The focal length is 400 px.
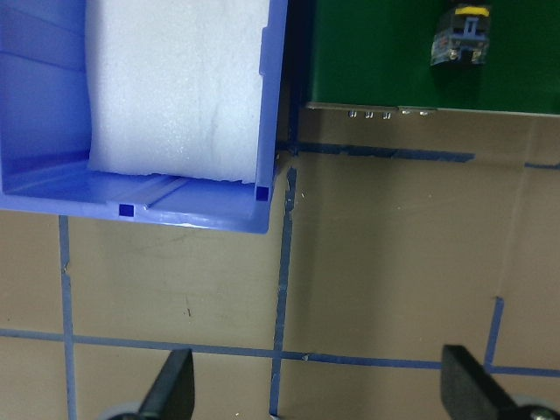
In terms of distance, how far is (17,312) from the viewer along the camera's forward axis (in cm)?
46.3

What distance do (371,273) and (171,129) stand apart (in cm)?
25.4

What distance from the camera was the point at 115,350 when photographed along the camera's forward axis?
18.57 inches

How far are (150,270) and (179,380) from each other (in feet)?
1.11

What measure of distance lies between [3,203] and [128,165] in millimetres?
119

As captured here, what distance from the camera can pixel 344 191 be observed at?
0.42m

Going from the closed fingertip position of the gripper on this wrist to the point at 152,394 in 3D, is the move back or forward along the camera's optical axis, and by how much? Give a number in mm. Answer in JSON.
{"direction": "back", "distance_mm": 46}

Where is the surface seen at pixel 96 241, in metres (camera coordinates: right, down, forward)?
(-0.203, 0.035, 0.439)

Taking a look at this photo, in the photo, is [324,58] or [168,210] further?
[324,58]

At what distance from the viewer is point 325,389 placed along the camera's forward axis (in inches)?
18.76

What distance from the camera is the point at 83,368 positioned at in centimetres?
47.9

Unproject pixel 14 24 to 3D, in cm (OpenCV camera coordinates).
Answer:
(-19.3, -13.3, 28.8)

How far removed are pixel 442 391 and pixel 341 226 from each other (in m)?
0.28

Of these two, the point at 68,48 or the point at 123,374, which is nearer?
the point at 68,48

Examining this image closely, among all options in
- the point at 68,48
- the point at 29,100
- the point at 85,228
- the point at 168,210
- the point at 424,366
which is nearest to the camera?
the point at 168,210

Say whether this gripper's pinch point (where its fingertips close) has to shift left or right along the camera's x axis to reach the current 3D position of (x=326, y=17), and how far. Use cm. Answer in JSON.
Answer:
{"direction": "right", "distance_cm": 2.2}

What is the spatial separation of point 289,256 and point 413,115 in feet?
0.63

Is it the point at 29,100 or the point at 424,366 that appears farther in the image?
the point at 424,366

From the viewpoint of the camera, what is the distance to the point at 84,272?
44.8 cm

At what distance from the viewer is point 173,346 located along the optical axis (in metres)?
0.47

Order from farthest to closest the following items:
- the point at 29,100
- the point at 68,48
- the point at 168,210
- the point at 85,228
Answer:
1. the point at 85,228
2. the point at 68,48
3. the point at 29,100
4. the point at 168,210

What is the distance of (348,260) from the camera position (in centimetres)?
43.5

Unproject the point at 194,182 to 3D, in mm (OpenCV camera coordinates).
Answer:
(-82, -25, 372)

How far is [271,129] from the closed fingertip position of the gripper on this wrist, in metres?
0.16

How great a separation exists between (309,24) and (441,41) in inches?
4.10

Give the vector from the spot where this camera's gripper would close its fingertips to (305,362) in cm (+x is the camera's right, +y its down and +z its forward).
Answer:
(1.4, 11.9, 30.8)

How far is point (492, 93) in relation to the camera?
1.071 ft
